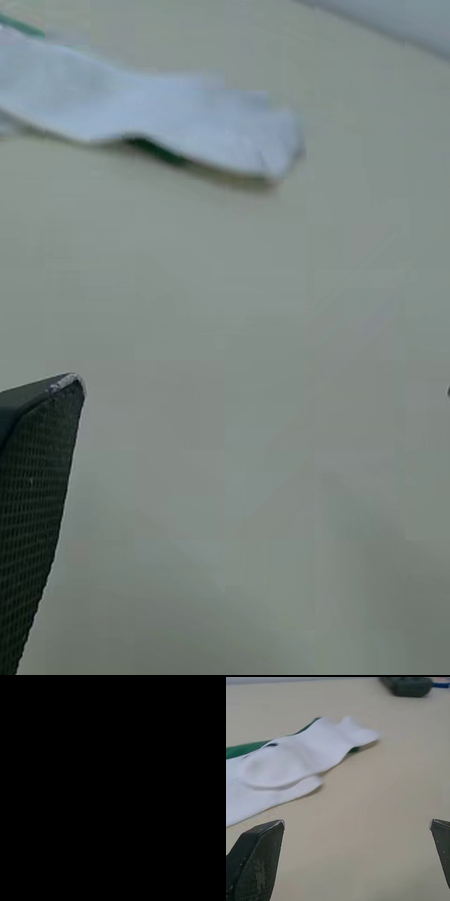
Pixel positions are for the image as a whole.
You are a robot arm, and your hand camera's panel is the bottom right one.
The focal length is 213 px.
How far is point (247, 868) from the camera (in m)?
0.062
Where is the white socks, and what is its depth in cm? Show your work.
Pixel: (274, 774)
Opposite edges: (255, 750), (277, 804)
Size in the image = √((277 - 255)² + (804 - 750)²) = 58 px
Real size ≈ 6.7 cm
Distance = focal length · real size / size in the image = 213 · 6.7 / 58 = 24.6 cm
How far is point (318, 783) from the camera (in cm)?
24.6
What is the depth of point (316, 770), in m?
0.257
